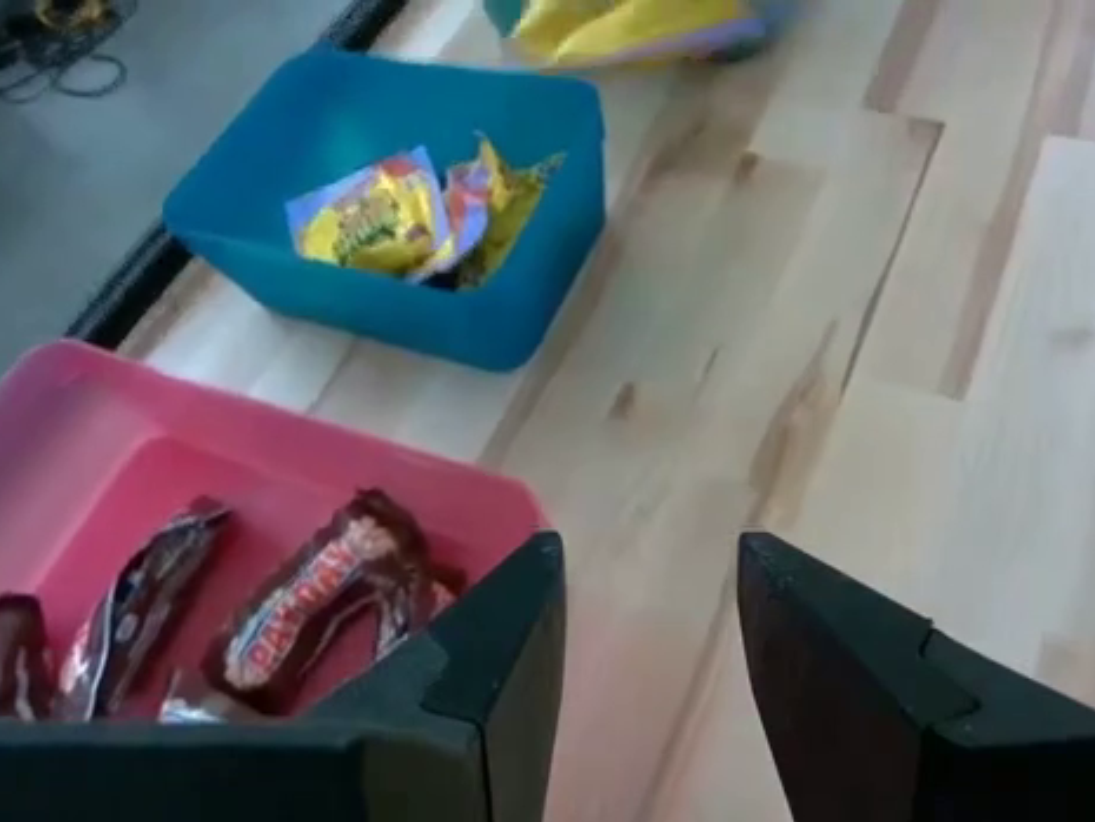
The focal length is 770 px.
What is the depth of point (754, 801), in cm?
24.5
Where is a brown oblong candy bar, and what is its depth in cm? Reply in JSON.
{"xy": [359, 557], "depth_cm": 28.5}
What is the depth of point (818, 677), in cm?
7.7
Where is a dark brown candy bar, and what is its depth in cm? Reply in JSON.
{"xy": [149, 597], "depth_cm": 30.4}
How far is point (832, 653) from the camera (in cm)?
7.3
